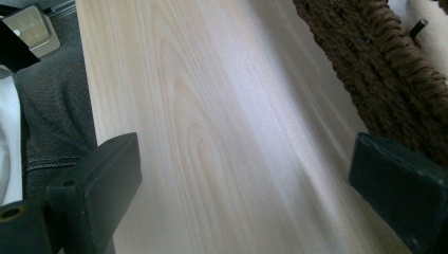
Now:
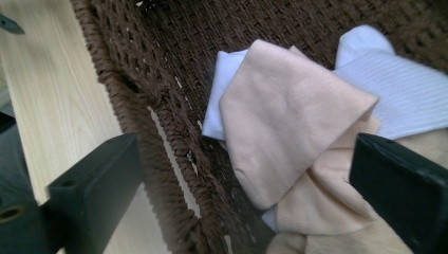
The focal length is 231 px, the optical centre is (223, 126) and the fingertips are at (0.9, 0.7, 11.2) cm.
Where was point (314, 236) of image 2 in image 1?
out of view
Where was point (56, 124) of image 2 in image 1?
[131, 32]
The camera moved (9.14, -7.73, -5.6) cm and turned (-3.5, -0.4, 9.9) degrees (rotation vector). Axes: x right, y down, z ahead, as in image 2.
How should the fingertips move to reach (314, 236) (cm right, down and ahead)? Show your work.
Match in image 1: out of view, so can't triangulate
Depth ≈ 15.1 cm
Right of the camera = (x - centre x) · depth / focal length = (314 - 223) · 15.1 / 231 = 5.9 cm
Down from the camera = (y - centre y) · depth / focal length = (236 - 126) · 15.1 / 231 = 7.2 cm
Offset = (right, down, depth) - fingertips = (5.9, 7.2, 15.1) - (0.9, 0.7, 11.2) = (5.0, 6.5, 3.9) cm
Between the fingers? no
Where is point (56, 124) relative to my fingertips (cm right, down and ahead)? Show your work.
Match in image 1: (131, 32)
Lens distortion: small
Corrected for the turn = (131, 32) rotated by (3.5, 0.4, -9.9) degrees = (114, 33)
Parallax in y = 33 - 124 = -91 px
Pixels from centre = 33 - 126 = -93 px
Depth = (focal length · move down - pixels from centre · move ahead) / parallax = (231 · (-7.73) - (-93) · (-5.6)) / (-91) = (-1785.63 - 520.8) / (-91) = -2306.43 / (-91) = 25.3 cm
Right of the camera ≈ -18.5 cm
Down from the camera ≈ -0.3 cm
Offset = (right, down, depth) - fingertips = (-18.5, -0.3, 25.3) - (0.9, 0.7, 11.2) = (-19.4, -1.0, 14.1) cm
Between the fingers? no
